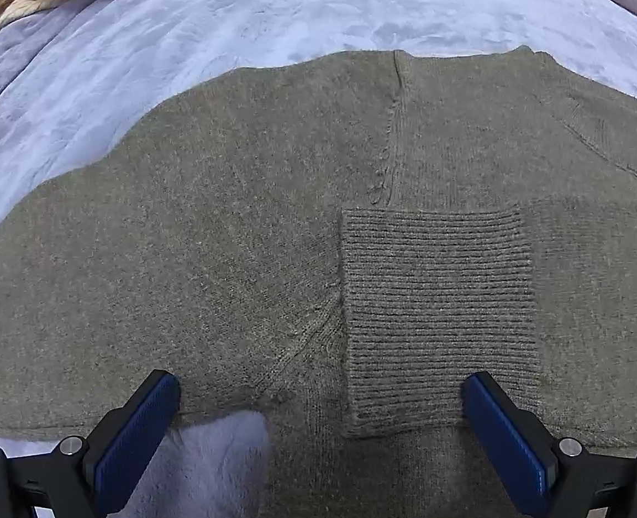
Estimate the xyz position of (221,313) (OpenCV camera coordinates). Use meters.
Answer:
(-0.033, 0.018, 0.112)

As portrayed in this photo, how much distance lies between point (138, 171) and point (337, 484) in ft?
0.500

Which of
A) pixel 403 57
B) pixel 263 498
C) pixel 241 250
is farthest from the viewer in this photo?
pixel 403 57

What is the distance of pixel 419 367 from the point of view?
0.327ft

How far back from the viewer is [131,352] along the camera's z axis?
0.111 meters

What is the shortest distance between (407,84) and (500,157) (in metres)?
0.061

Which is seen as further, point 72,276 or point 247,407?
point 72,276

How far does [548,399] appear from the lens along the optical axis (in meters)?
0.089

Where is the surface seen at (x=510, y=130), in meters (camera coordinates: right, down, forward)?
(0.095, -0.065, 0.142)

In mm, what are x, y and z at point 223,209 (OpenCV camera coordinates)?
(-36, -19, 126)

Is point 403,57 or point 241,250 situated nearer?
point 241,250

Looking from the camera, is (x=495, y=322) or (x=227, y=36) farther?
(x=227, y=36)

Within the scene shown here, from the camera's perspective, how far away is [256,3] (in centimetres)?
21.0

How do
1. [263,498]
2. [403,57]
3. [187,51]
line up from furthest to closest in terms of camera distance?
[187,51] → [403,57] → [263,498]

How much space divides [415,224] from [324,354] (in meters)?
0.057

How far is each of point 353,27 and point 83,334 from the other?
239 millimetres

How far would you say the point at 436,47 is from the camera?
0.591 ft

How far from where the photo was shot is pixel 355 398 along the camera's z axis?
98 mm

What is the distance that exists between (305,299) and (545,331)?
0.283 ft

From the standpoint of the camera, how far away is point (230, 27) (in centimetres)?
19.5

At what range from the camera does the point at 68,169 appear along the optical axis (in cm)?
15.7

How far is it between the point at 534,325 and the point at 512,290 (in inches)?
0.60

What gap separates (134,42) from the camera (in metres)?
0.234
